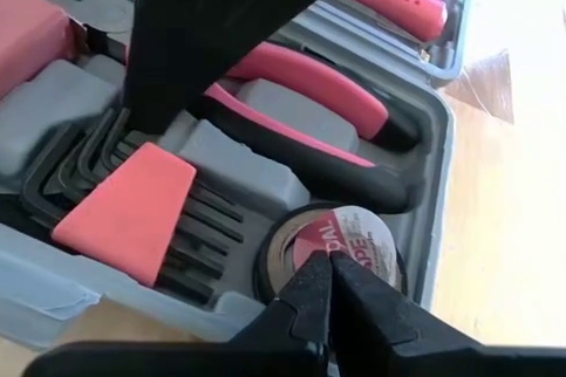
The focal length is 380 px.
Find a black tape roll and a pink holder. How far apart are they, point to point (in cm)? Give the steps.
Black tape roll: pixel (355, 242), depth ≈ 11.1 cm
Pink holder: pixel (127, 207), depth ≈ 10.3 cm
Gap across the image ≈ 6.4 cm
Depth gap = 11.1 - 10.3 = 0.8 cm
Total distance = √(gap across the image² + depth gap²) = √(6.4² + 0.8²) = 6.4 cm
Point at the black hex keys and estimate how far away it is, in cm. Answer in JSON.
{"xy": [115, 138], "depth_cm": 11.5}
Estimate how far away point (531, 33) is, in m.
0.247
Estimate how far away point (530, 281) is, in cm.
15.2
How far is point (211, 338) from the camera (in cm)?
9.7
